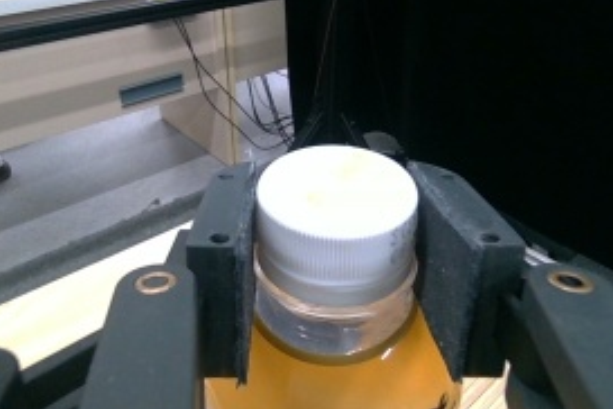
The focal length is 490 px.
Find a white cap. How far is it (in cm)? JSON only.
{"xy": [351, 248], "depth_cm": 7.4}
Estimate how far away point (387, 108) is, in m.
1.671
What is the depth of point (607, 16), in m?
1.077
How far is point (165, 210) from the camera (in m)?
1.617
